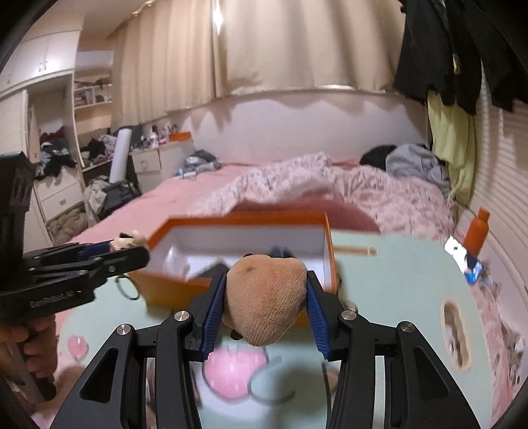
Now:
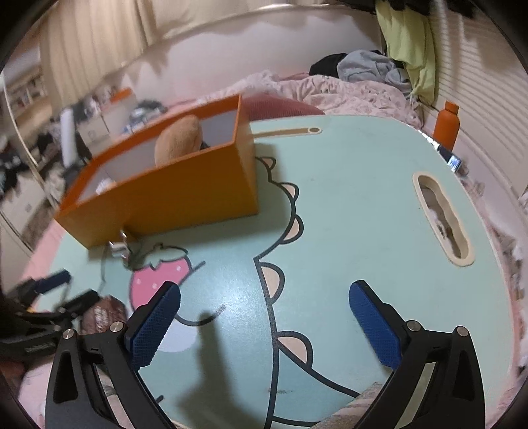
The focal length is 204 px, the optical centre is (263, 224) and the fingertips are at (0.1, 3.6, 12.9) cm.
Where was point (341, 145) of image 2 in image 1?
[392, 271]
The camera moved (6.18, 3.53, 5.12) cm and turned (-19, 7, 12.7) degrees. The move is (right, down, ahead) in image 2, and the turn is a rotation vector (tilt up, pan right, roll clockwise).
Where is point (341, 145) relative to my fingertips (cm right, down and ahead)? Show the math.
Same point in image 1: (392, 271)
Lens distortion: too large to triangulate
Estimated depth ≈ 21.3 cm
Right of the camera ≈ 9.1 cm
Down from the camera ≈ -9.3 cm
Offset = (right, down, depth) - fingertips = (9.1, -9.3, 21.3) - (0.1, 3.6, 12.9) = (9.0, -12.9, 8.4) cm
Would the fingertips close on that exact spot? no
